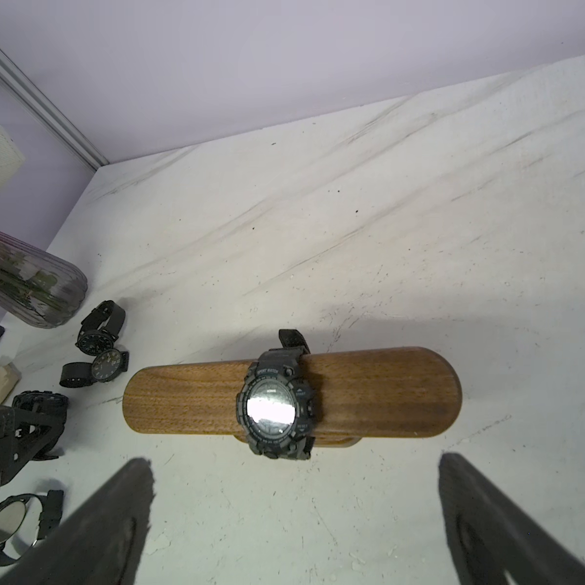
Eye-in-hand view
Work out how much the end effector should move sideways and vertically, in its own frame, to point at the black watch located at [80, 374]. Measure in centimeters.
26.4 cm left; 18.6 cm down

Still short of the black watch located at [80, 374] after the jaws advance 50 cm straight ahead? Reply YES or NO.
NO

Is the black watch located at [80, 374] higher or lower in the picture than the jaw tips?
higher

